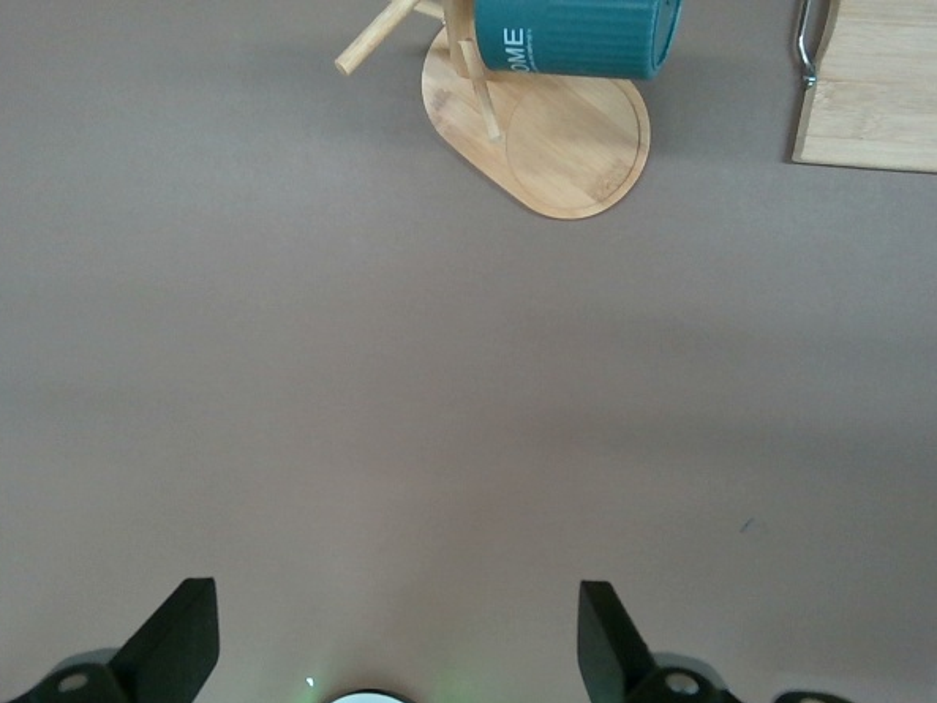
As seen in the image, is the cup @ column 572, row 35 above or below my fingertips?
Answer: above
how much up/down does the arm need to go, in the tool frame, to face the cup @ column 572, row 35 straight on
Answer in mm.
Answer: up: 233 mm
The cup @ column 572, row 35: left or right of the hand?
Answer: right
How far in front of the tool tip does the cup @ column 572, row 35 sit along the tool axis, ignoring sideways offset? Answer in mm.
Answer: 179 mm
